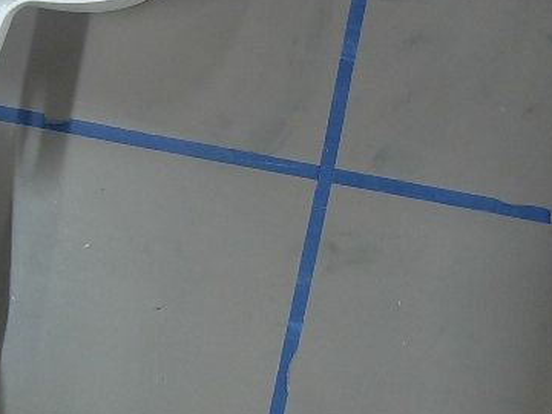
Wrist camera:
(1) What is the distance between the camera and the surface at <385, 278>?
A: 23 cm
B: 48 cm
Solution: B
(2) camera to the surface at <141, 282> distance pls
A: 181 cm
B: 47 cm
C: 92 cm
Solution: B
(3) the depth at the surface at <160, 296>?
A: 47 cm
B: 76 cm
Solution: A
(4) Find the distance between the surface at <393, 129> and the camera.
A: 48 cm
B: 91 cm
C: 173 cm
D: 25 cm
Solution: A
